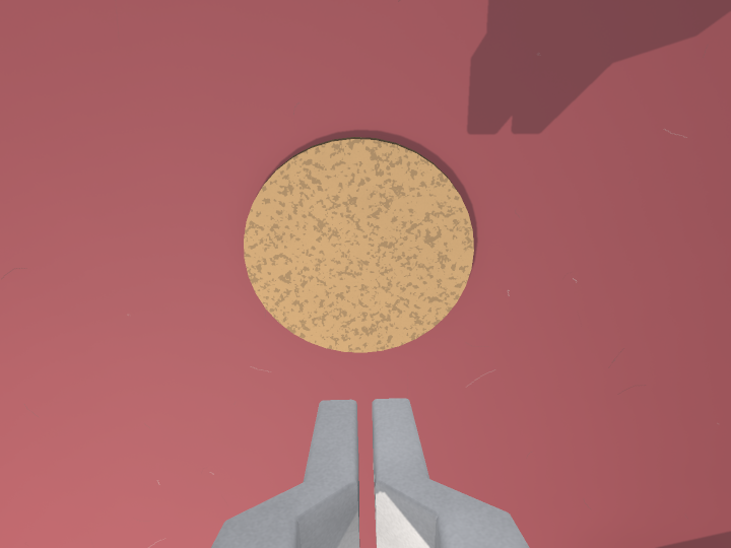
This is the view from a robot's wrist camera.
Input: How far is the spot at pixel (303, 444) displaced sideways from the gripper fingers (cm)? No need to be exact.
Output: Left 3 cm.
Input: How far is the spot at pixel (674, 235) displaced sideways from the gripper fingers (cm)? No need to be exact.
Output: Right 13 cm.
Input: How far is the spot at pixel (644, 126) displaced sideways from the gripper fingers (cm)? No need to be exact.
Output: Right 11 cm.
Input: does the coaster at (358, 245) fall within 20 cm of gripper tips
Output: Yep.
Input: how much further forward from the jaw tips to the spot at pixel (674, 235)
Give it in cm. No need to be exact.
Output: 10 cm.
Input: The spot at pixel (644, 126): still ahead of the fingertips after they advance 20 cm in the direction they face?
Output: Nope.
